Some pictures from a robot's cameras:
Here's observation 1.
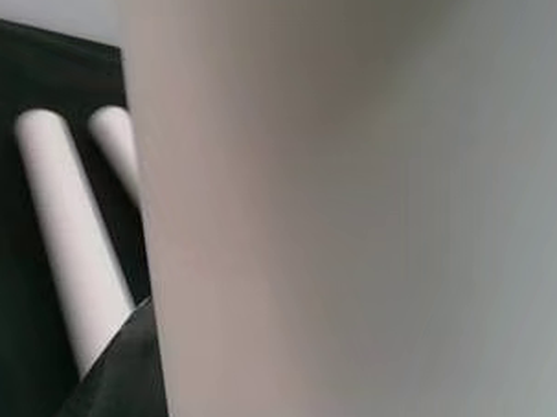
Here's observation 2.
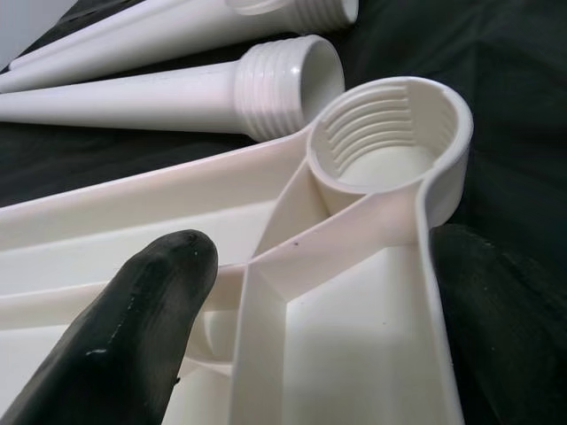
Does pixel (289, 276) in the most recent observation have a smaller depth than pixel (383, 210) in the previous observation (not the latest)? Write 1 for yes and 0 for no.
0
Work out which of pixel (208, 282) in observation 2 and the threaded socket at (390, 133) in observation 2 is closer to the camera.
pixel (208, 282) in observation 2
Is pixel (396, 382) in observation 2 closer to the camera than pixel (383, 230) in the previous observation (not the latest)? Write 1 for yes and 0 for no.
0
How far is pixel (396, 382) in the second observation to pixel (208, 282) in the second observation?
0.058 meters
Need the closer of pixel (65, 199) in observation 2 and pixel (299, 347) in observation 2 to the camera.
pixel (299, 347) in observation 2
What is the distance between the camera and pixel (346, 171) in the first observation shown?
0.051 meters
